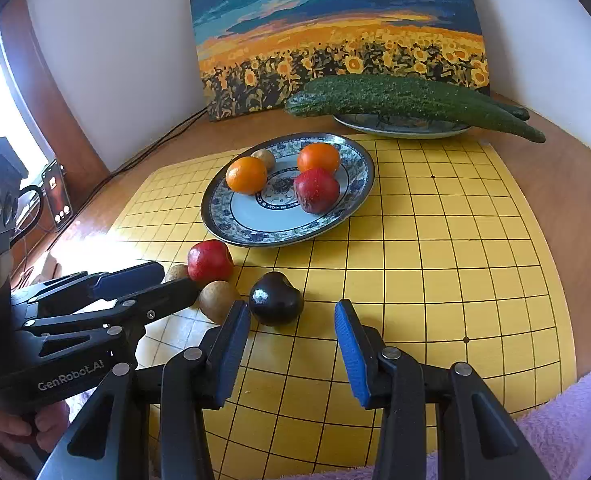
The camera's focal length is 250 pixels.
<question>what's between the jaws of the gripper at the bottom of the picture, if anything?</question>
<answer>nothing, it's open and empty</answer>
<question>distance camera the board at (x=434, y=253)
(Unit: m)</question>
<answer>About 0.141 meters.</answer>
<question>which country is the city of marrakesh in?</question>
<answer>marrakesh is in morocco.</answer>
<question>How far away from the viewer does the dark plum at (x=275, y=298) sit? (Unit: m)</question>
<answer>About 0.124 meters.</answer>
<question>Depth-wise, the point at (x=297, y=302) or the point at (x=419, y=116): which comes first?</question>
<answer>The point at (x=297, y=302).</answer>
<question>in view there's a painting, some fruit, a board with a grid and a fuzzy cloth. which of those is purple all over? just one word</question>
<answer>cloth</answer>
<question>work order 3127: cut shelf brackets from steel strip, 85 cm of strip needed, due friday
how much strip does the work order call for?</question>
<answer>85 cm</answer>
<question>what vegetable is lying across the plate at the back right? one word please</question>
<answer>cucumber</answer>
